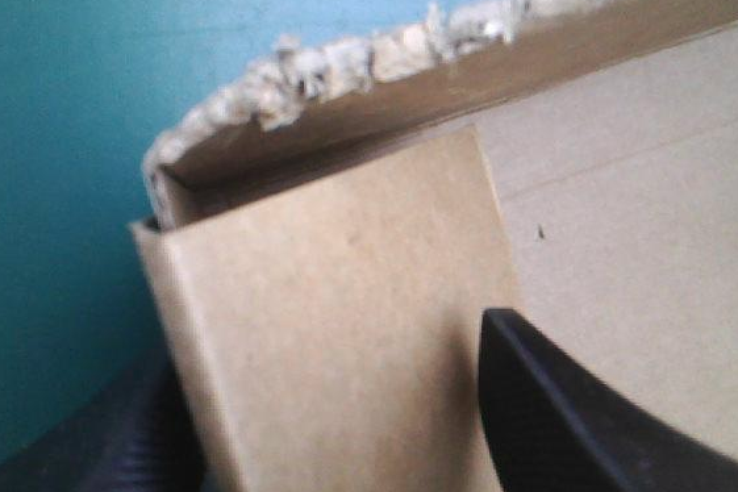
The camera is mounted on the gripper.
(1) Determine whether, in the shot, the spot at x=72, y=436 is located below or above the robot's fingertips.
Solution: below
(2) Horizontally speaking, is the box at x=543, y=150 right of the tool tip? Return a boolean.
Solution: true
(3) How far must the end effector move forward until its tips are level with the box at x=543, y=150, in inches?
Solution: around 2.9 inches
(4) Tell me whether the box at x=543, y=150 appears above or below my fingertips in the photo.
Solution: above
